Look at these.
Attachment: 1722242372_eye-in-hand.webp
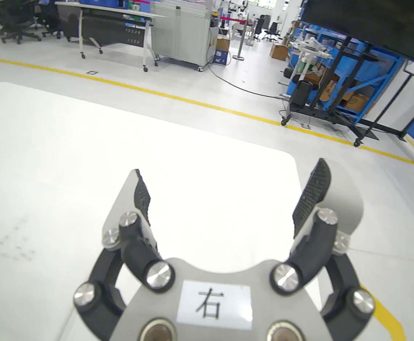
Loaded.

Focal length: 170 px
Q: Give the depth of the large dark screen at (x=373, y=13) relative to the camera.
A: 1.32 meters, roughly.
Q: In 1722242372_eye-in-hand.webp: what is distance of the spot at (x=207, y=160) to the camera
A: Roughly 0.44 meters.
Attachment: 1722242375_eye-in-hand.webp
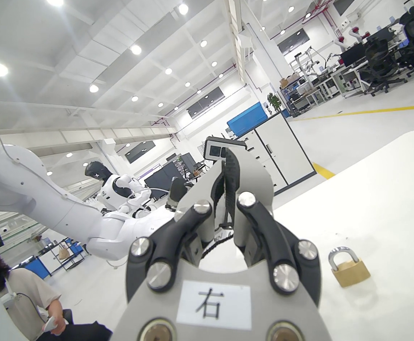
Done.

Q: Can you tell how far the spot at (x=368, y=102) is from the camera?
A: I'd estimate 3.13 meters.
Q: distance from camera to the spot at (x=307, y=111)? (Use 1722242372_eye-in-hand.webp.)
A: Maybe 2.22 meters.
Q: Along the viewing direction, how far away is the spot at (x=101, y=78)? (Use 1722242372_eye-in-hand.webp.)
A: That's 2.42 meters.
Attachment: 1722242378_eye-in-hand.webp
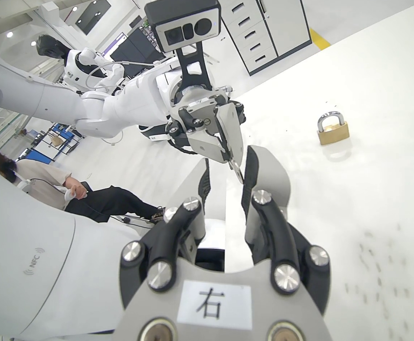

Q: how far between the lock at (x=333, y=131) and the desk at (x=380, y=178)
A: Just about 0.09 meters.
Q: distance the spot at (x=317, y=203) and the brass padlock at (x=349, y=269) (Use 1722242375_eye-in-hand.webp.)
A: It's about 0.23 meters.
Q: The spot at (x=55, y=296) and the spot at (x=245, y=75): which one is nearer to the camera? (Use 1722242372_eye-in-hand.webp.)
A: the spot at (x=55, y=296)
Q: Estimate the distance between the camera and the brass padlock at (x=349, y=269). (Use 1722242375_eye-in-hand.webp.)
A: It's 0.22 meters away.
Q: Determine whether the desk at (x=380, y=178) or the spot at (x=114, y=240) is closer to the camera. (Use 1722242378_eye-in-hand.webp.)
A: The desk at (x=380, y=178) sits closer.
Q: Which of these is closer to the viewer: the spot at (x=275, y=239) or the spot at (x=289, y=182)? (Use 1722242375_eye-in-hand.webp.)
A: The spot at (x=275, y=239), by the look of it.
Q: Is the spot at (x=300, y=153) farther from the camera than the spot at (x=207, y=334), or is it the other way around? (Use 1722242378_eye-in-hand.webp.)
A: That's the spot at (x=300, y=153).
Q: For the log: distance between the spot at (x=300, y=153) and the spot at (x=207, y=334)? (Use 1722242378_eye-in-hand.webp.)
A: ~0.31 meters
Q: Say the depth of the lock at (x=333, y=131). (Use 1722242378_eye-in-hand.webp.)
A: Close to 0.25 meters.
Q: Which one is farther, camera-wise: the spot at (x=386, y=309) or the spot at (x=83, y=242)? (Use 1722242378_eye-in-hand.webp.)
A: The spot at (x=83, y=242) is farther.
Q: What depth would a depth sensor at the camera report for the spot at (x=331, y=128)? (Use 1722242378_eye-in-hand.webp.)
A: The spot at (x=331, y=128) sits about 0.25 meters away.
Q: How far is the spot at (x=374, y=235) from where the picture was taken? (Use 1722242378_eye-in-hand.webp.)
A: Looks like 0.18 meters.
